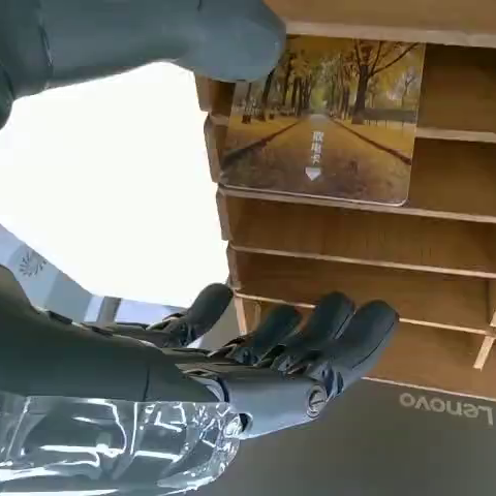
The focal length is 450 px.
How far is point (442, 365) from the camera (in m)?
0.190
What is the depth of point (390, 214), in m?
0.171
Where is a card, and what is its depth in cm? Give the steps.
Location: (323, 118)
Edges: (232, 106), (414, 125)
Size in the image = √((414 - 232)² + (125 - 106)²) = 183 px
Physical size ≈ 5.4 cm
Distance = focal length × physical size / size in the image = 450 × 5.4 / 183 = 13.3 cm
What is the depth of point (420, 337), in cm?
19.7
